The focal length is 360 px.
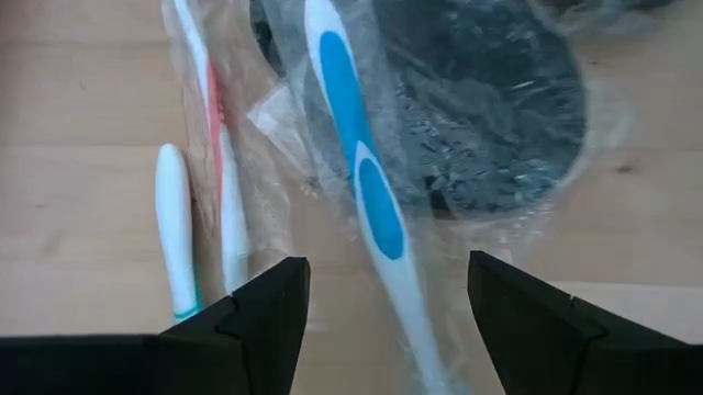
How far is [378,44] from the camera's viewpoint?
12.5 cm

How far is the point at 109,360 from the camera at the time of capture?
0.036 m

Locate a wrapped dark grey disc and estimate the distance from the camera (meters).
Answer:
(494, 110), 0.125 meters

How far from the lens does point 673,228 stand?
12.1 centimetres

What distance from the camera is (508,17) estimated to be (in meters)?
0.126

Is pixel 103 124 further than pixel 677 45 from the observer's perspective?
Yes

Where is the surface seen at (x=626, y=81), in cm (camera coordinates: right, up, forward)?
(10.3, 4.5, 13.3)

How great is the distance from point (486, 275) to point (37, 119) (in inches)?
7.89

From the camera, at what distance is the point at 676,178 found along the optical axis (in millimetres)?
124

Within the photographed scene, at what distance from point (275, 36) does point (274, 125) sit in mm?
34

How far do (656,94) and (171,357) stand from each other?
0.171 m

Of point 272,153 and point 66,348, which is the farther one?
point 272,153

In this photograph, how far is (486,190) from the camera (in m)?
0.124

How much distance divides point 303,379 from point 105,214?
0.106m

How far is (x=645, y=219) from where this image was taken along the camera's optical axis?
0.402ft

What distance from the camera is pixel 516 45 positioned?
127 mm

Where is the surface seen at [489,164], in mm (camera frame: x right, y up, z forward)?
(47, 13, 124)

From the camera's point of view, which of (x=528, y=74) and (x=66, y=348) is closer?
(x=66, y=348)
